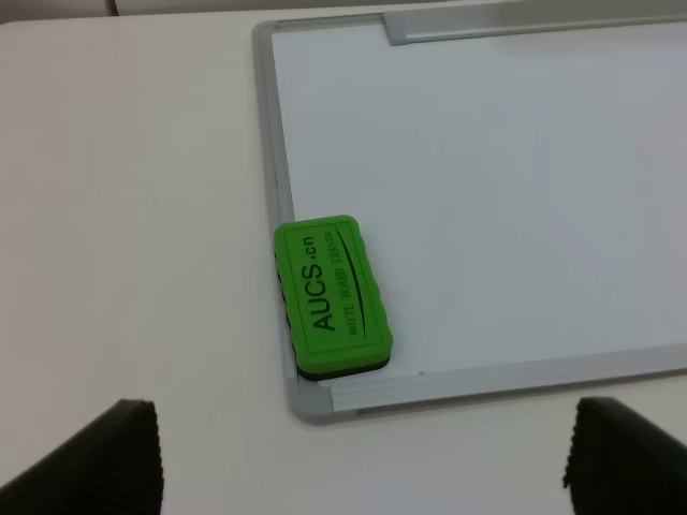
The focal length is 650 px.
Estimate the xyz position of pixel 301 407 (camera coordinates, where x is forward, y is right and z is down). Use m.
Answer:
(0.389, -0.024, 0.091)

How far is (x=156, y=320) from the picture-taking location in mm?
423

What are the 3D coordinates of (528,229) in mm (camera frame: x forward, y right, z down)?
(470, 134, -18)

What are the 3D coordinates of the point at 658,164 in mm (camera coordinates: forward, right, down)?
(509, 244, -69)

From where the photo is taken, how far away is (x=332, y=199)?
484mm

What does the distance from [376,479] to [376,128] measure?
11.00 inches

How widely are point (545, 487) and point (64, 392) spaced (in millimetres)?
285

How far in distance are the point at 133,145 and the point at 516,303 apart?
0.313 meters

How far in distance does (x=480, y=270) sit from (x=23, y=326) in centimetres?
30.1

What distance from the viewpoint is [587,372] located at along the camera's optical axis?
40.6cm

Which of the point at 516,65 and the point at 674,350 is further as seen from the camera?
the point at 516,65

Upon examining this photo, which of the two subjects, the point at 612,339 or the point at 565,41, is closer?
the point at 612,339

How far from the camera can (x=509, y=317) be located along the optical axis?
0.427 m

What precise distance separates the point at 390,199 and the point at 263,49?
20.3cm

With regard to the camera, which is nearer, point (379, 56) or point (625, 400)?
point (625, 400)

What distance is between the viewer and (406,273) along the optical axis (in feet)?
1.464

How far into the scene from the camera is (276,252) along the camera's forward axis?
430 millimetres

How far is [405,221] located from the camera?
47.2cm

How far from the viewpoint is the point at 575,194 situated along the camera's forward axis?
0.490 meters

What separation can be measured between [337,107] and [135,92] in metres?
0.169

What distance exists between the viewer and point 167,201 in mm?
482
